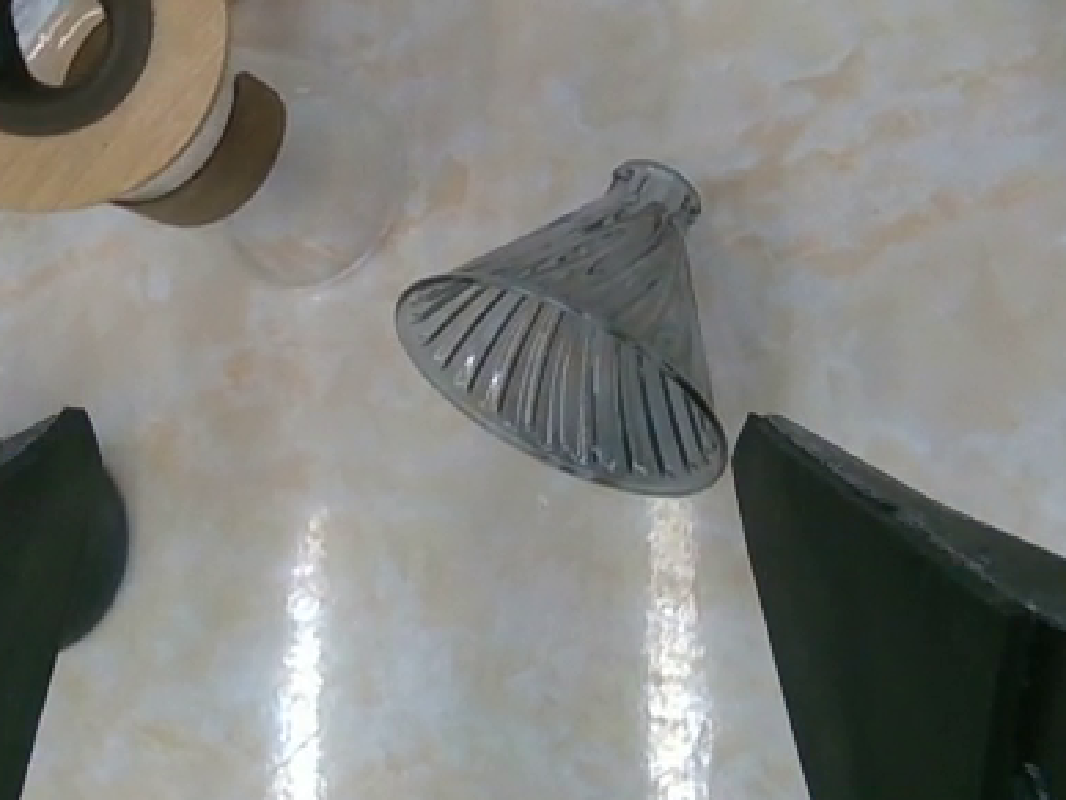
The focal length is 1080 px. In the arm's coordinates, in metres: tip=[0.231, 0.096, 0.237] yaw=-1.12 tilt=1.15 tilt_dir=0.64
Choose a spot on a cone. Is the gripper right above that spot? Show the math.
Cone: at (581, 356)
Spot straight below the gripper: (697, 505)
Gap right in the image ≈ -0.036 m
Gap up in the image ≈ 0.051 m
Image right, in the arm's axes = (cos(yaw), sin(yaw)) = (cos(-1.12), sin(-1.12)) = (0.436, -0.900)
Image up, in the arm's axes = (-sin(yaw), cos(yaw)) = (0.900, 0.436)
Move = gap right * image right + gap up * image up = -0.036 * (0.436, -0.900) + 0.051 * (0.900, 0.436) = (0.030, 0.055) m
Target = tip + move = (0.231, 0.096) + (0.030, 0.055) = (0.261, 0.151) m
Length of the move = sqrt(0.030^2 + 0.055^2) = 0.063 m
Lined up (within 0.02 m)? 0.063 >= 0.02, so no
